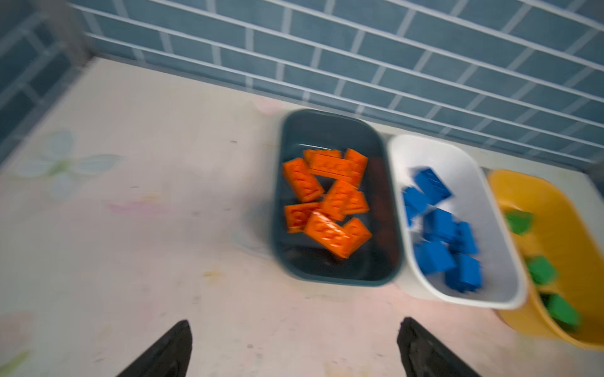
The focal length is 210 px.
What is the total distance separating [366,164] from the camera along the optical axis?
0.36m

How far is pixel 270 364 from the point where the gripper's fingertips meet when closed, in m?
0.18

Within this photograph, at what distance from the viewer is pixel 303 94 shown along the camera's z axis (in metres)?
0.45

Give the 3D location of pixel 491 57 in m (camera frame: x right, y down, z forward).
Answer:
(0.354, -0.246, 0.381)

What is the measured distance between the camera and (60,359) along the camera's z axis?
19.9 cm

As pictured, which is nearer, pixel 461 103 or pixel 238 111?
pixel 238 111

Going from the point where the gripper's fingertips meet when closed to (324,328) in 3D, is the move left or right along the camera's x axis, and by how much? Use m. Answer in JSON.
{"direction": "right", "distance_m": 0.038}

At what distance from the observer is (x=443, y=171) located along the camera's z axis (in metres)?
0.38

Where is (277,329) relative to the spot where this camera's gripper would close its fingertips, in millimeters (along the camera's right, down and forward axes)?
(-20, 88, 154)

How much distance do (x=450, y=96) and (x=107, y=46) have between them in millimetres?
667

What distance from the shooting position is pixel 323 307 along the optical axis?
269 mm

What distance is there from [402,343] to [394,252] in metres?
0.19

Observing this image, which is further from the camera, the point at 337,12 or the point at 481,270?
the point at 337,12

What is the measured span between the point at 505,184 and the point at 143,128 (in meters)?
0.63

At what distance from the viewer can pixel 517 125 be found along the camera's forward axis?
0.51m

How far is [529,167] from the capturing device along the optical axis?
1.661ft

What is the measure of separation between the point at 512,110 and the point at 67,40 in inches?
35.14

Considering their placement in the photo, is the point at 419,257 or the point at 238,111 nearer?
the point at 419,257

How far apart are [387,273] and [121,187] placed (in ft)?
1.16

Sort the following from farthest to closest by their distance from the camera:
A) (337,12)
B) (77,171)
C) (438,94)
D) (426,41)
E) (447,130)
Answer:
(447,130), (438,94), (426,41), (337,12), (77,171)

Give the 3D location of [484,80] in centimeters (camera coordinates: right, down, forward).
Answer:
(37.5, -22.7, 41.8)

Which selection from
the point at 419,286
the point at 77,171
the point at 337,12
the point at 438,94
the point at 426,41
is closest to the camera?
the point at 419,286

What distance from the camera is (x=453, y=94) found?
0.45m

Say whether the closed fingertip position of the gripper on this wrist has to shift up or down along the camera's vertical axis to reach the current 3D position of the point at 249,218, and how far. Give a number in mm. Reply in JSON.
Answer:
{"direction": "up", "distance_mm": 30}

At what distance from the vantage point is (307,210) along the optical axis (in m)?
0.30

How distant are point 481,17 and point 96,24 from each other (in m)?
0.61

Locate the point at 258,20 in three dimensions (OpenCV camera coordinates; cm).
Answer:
(-5.8, -27.4, 33.9)
